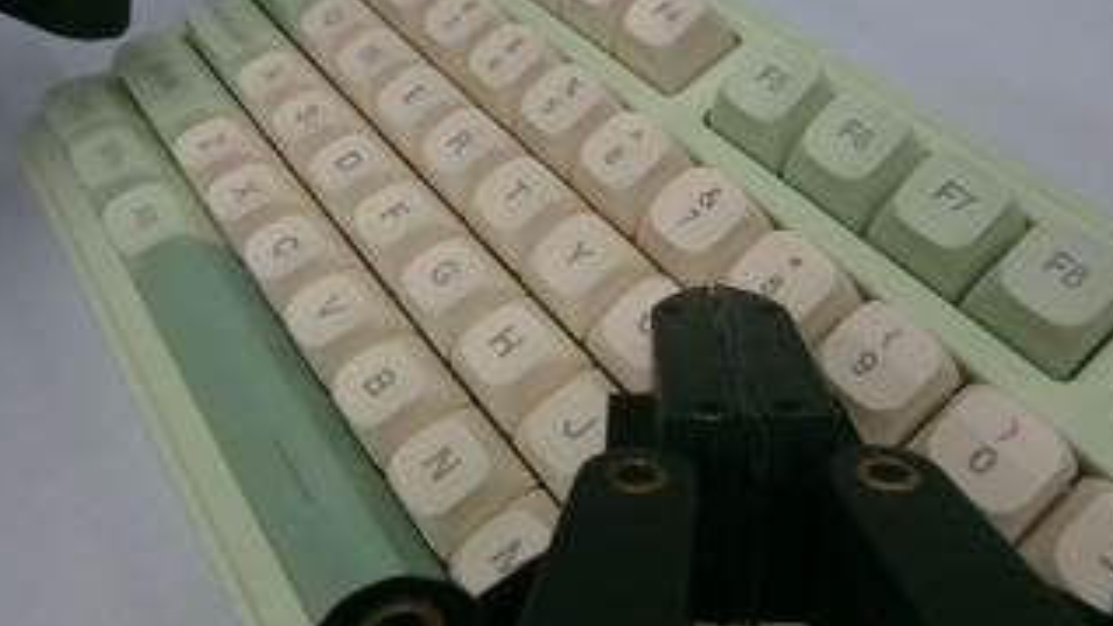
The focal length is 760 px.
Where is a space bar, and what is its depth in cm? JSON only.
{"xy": [341, 533], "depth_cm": 11.1}
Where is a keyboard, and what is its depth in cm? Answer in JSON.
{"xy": [474, 134], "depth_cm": 14.7}
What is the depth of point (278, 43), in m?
0.18
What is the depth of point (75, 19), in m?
0.15
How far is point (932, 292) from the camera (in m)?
0.12
